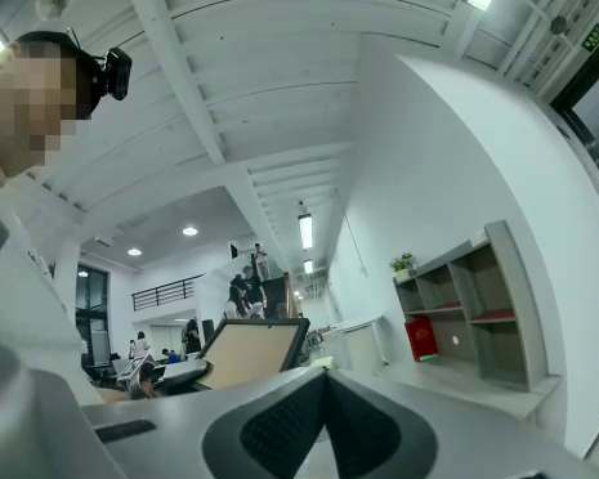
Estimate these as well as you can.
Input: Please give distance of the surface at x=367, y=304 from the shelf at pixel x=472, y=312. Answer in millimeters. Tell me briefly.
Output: Close to 1769 millimeters.
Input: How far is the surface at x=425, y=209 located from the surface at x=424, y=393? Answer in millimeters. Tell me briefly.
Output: I'd say 1102 millimeters.
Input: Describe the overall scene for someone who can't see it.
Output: This is a wide-angle view of a bright, white indoor space with a high beamed ceiling, seen from just behind a gripper. A person with a blurred face and a head-mounted device is at the left, and several other people are in the background. On the right, a grey unit with open compartments stands against a white wall, with a small green plant on top.
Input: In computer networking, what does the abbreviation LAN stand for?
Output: Local area network
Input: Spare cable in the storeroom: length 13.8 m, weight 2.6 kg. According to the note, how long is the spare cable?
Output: 13.8 m
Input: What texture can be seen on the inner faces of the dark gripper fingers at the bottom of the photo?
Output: The inner faces have a fine, dotted or bumpy grid-like texture.
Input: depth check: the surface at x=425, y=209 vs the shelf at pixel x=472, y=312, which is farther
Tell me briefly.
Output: The surface at x=425, y=209, I'd say.
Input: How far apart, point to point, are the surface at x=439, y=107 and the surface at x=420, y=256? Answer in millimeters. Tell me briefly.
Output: Somewhere around 819 millimeters.
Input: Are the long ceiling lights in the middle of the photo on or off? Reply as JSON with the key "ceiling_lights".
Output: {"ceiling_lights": "on"}
